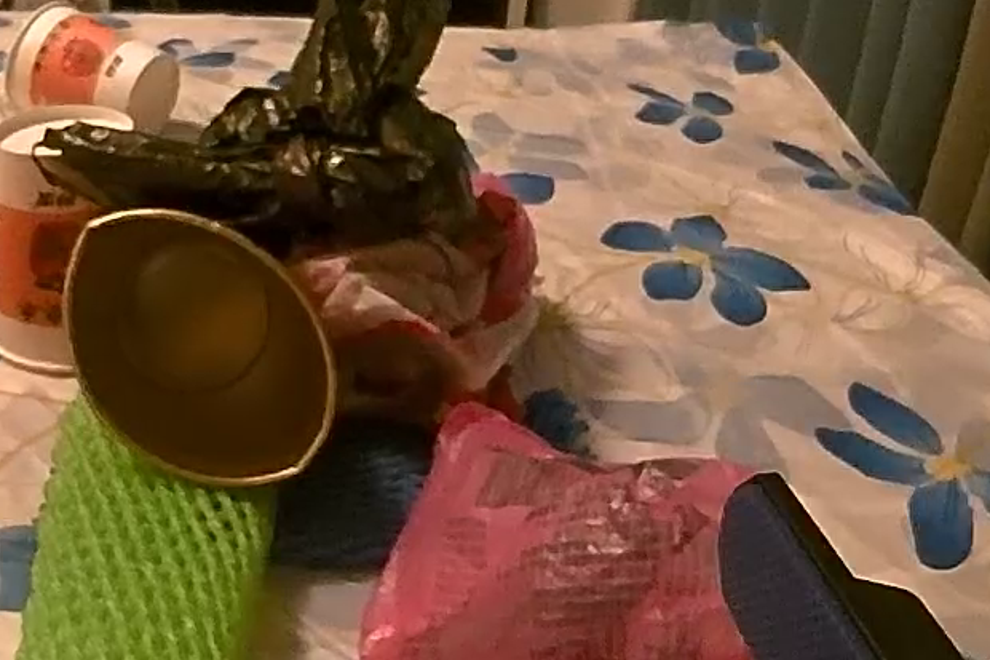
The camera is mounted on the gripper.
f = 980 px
**Would a gripper starting at the right edge of the image have more or less risk of hitting the gold-lined cup than one at the left edge?**
less

**Gust hitting the flowered cloth at [931, 339] on its centre-facing side: would it move right or left in the photo?**
right

